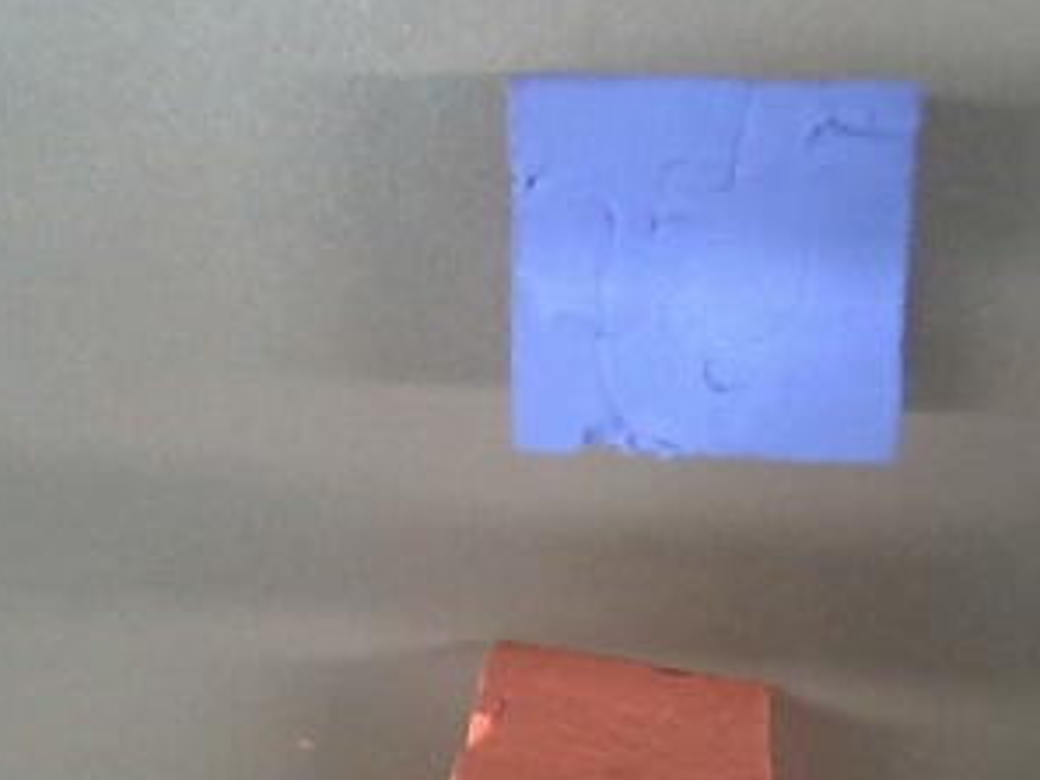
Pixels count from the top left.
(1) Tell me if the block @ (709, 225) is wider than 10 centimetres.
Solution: no
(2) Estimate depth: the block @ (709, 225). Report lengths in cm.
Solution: 20.8 centimetres
